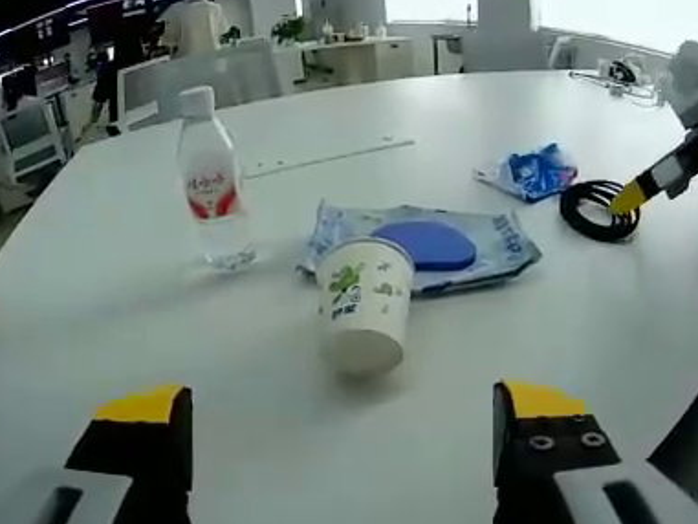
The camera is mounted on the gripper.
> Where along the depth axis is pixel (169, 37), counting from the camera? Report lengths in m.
2.334 metres
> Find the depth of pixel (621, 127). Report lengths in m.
0.688 metres
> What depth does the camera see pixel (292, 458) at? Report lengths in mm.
211 millimetres
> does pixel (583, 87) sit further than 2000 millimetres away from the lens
no
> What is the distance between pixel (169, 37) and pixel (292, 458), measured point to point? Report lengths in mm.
3078 millimetres
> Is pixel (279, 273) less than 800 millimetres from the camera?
yes
